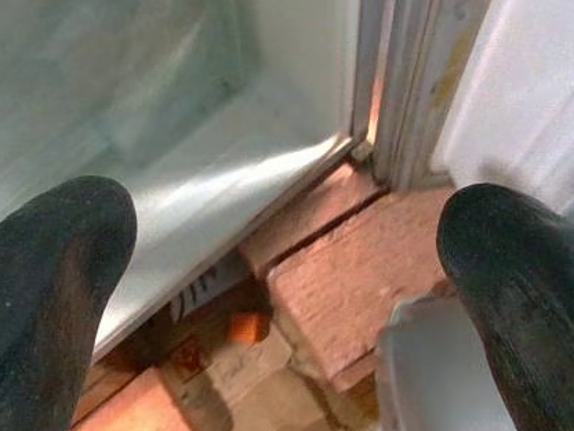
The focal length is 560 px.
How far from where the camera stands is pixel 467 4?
0.254m

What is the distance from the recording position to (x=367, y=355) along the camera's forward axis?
43.2 centimetres

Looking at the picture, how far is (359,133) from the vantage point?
1.382ft

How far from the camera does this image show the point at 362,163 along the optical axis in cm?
46.4

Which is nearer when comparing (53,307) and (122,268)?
(53,307)

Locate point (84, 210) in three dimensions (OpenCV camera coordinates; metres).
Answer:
(-0.029, -0.001, 0.080)

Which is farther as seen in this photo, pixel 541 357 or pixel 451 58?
pixel 451 58

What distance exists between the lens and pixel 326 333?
17.01 inches

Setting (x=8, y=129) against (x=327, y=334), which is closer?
(x=8, y=129)

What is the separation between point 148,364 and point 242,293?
4.68 inches

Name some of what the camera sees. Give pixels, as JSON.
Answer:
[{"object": "clear glass shelf", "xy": [14, 79]}]

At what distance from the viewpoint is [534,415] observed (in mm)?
80

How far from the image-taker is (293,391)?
0.578 metres

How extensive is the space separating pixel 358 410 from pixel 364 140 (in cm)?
26.4

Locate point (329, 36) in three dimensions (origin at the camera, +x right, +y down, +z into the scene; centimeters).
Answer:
(2.5, -10.8, 33.5)

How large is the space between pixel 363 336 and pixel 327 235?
8.2 centimetres

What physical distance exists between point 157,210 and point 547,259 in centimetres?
36.4

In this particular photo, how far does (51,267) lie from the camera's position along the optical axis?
2.61 inches
